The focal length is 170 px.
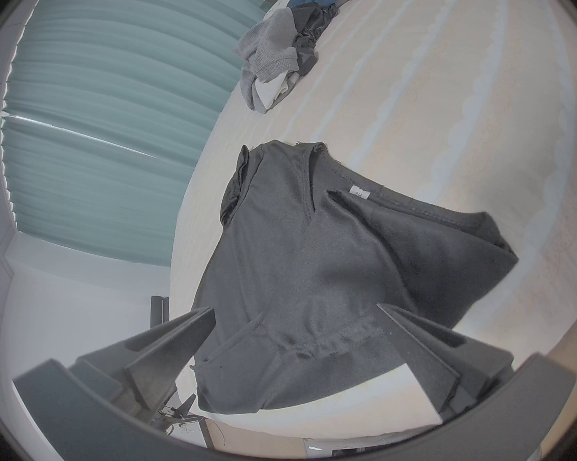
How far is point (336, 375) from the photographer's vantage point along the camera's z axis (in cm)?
11.8

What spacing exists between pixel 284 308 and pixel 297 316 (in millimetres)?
21

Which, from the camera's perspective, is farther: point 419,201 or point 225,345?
point 225,345

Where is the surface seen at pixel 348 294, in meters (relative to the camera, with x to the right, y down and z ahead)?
(0.048, 0.052, 0.133)

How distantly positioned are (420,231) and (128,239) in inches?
102.57

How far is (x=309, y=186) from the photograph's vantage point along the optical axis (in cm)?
18.8

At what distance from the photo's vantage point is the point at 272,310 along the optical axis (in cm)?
18.8

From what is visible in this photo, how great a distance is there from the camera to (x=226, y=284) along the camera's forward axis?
0.30 metres

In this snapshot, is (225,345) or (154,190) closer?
(225,345)

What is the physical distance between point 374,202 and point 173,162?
1778mm

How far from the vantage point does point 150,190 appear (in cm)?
144.9

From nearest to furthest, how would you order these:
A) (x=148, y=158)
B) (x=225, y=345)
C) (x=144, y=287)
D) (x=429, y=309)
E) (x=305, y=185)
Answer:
(x=429, y=309) → (x=305, y=185) → (x=225, y=345) → (x=148, y=158) → (x=144, y=287)

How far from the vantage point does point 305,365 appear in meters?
0.14

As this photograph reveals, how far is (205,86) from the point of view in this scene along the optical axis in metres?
1.03

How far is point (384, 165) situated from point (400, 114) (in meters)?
0.06

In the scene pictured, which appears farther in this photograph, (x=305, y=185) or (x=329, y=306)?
(x=305, y=185)

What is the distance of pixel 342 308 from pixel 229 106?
103.7 cm

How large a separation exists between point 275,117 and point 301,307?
330 mm

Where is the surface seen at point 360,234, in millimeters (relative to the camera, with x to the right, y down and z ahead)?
(58, 3, 136)

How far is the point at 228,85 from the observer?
1094mm

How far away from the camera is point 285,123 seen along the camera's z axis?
268 millimetres

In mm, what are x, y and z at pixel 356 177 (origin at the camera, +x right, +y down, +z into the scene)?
(62, -48, 149)

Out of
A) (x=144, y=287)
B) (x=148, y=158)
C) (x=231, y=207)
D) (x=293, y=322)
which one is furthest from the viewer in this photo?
(x=144, y=287)
